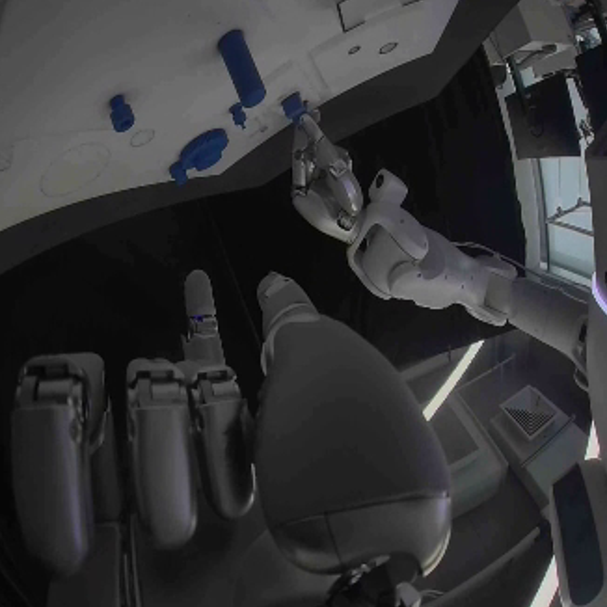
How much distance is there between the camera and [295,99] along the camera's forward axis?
11.09 inches

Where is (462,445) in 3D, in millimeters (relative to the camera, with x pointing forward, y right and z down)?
(2515, 1940, 1264)

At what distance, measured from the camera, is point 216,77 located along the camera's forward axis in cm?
16.9

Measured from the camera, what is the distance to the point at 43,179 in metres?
0.127

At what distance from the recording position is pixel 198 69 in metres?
0.144

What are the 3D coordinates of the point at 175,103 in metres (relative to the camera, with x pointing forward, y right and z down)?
(0.170, -0.099, -0.138)

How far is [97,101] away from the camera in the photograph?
0.101 metres

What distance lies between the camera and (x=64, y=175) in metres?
0.146

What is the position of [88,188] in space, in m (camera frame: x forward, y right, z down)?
(0.195, -0.221, -0.107)

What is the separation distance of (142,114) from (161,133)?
0.057m

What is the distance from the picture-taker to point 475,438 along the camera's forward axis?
2474 mm

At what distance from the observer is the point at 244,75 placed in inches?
5.28

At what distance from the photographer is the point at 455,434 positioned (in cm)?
257.9
